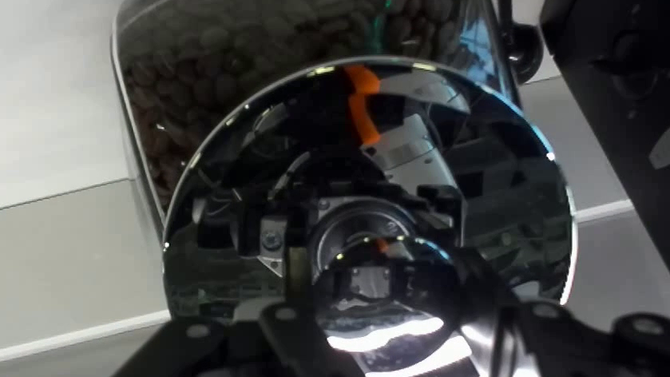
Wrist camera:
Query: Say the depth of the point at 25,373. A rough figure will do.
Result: 14 in
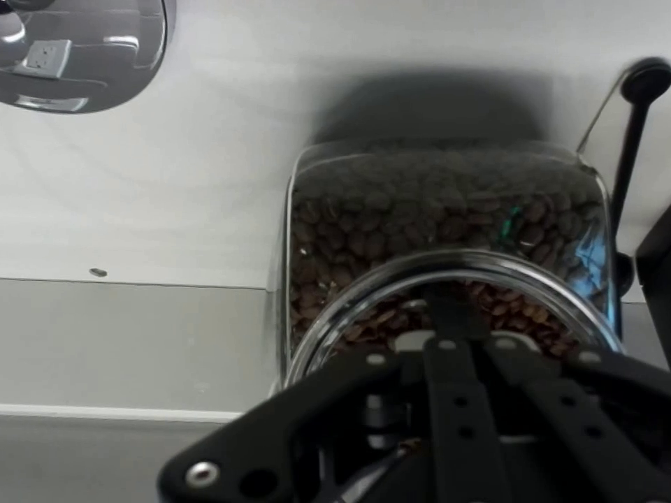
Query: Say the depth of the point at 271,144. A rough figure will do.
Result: 11 in
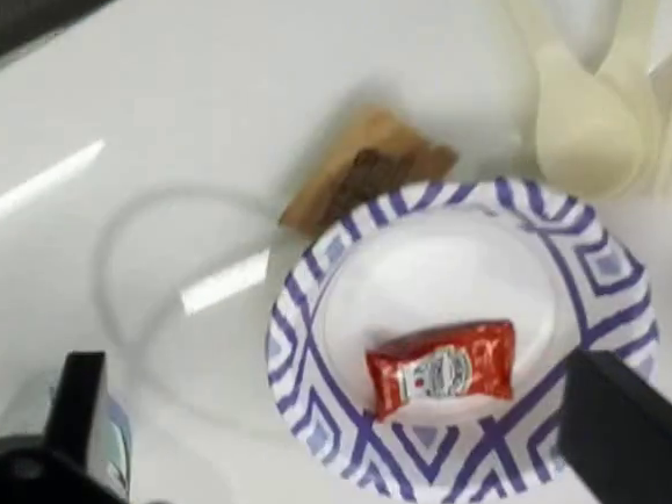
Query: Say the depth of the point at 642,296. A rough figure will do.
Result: 14 in
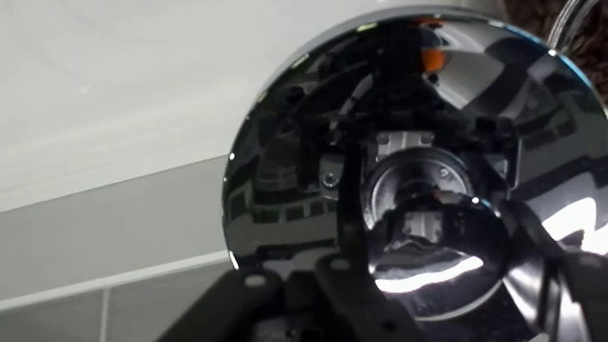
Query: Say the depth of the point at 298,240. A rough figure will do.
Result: 7 in
